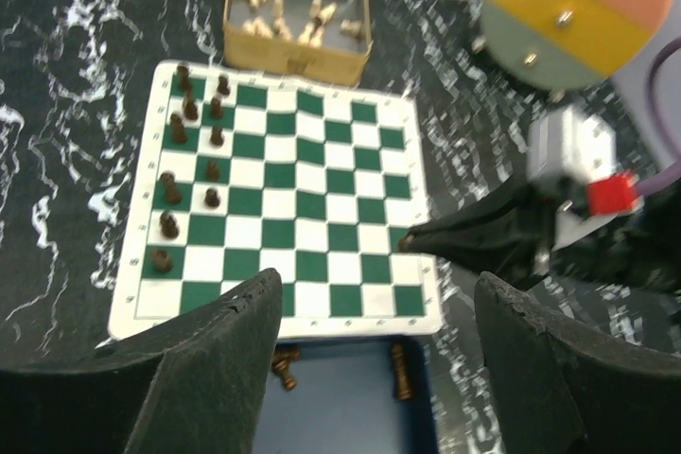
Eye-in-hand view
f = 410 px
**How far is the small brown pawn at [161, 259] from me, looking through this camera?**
37.4 centimetres

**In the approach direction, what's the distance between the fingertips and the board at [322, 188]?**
27.1 centimetres

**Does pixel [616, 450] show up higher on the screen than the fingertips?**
no

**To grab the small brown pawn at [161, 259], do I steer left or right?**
left

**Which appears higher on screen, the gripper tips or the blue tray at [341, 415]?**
the gripper tips

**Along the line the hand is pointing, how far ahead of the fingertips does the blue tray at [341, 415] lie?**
3.5 centimetres

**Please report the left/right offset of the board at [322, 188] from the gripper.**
left by 7.1 centimetres

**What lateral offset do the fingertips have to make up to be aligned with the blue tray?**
left by 3.8 centimetres

